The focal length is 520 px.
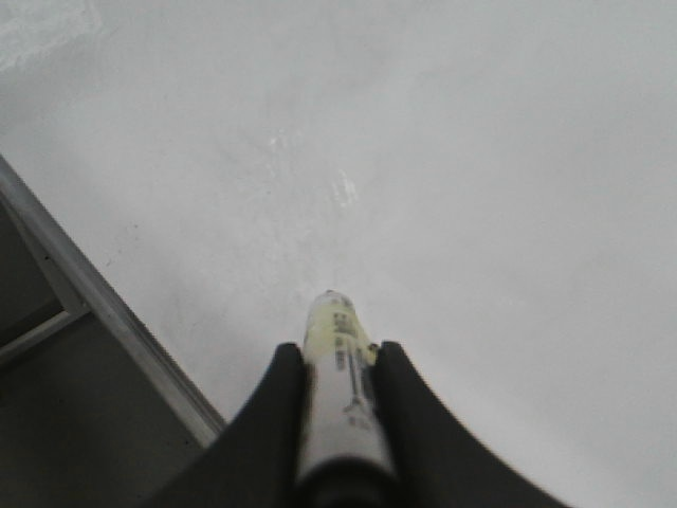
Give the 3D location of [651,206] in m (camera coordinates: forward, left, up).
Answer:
(0.192, -0.113, 0.013)

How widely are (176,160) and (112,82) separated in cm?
8.5

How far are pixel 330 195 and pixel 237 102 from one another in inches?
3.24

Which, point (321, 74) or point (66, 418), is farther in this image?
point (66, 418)

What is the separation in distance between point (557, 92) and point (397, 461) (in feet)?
0.586

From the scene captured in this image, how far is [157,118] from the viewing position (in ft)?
1.050

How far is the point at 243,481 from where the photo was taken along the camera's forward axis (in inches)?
2.60

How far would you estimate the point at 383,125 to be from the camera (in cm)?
24.6

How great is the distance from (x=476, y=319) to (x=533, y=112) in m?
0.089

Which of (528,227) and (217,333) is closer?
(528,227)

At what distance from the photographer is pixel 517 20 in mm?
218

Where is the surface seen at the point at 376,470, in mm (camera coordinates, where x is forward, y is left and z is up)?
(71, -5, -31)

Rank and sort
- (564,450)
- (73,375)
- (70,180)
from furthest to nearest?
(73,375), (70,180), (564,450)

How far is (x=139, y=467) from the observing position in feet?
3.676

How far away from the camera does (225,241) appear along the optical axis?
287 mm

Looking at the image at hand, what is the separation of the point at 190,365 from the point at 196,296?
39 mm

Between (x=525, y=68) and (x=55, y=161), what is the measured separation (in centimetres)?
31.5

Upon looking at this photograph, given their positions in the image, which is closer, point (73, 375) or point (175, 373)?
point (175, 373)

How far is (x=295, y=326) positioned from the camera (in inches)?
10.38

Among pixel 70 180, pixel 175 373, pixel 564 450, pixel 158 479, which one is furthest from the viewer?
pixel 158 479

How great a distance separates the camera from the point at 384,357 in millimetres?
104

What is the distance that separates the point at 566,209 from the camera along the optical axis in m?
0.206

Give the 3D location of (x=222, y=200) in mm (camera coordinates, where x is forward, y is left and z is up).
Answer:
(290, 67, 24)
